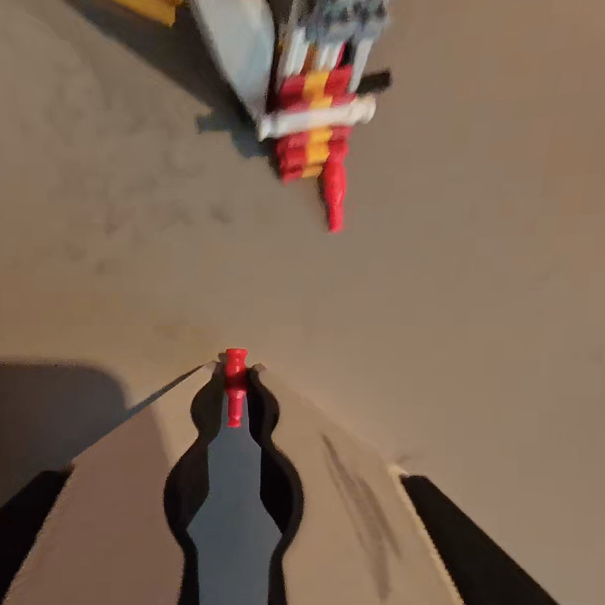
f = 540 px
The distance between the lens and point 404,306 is 7.0 in.
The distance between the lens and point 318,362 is 6.5 in.
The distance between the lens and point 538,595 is 2.8 in.
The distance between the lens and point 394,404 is 6.6 in.
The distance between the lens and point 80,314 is 6.0 in.
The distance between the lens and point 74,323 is 5.9 in.
